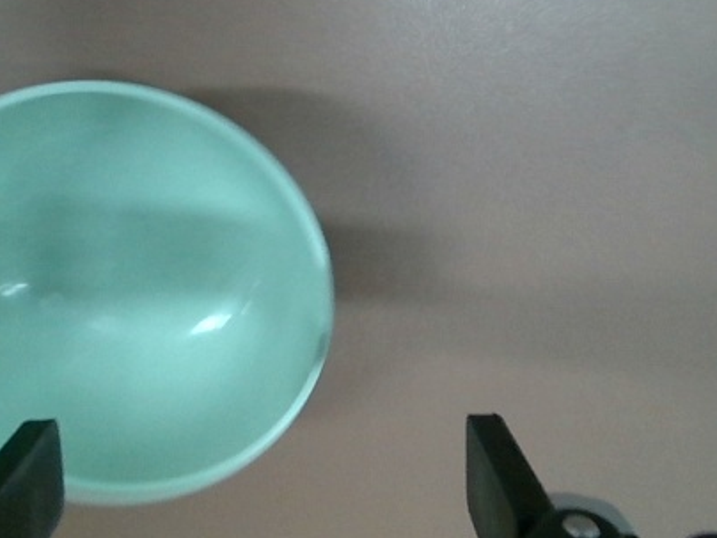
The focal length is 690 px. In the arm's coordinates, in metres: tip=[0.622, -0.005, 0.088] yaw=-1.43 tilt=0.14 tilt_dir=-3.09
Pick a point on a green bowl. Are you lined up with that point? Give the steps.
Green bowl: at (96, 260)
Where the gripper would land: (281, 281)
Gap right in the picture ~ -0.069 m
Gap up in the picture ~ 0.006 m
Picture right, in the arm's axes = (cos(yaw), sin(yaw)) = (cos(-1.43), sin(-1.43)) = (0.140, -0.990)
Picture up, in the arm's axes = (-sin(yaw), cos(yaw)) = (0.990, 0.140)
Move = gap right * picture right + gap up * picture up = -0.069 * (0.140, -0.990) + 0.006 * (0.990, 0.140) = (-0.004, 0.069) m
Target = tip + move = (0.622, -0.005) + (-0.004, 0.069) = (0.618, 0.064) m
Distance to move = sqrt((-0.004)**2 + 0.069**2) = 0.069 m
Lined up (within 0.02 m)? 0.069 >= 0.02, so no
